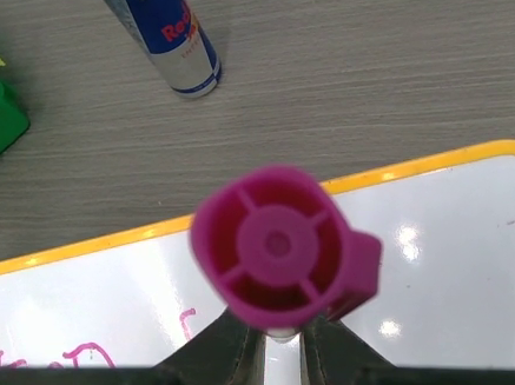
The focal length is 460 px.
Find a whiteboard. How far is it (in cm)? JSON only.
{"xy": [484, 289], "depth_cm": 17.1}
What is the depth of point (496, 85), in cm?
36.1
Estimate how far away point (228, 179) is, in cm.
39.0
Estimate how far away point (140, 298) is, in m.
0.195
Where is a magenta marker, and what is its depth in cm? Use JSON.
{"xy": [275, 245], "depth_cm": 6.6}
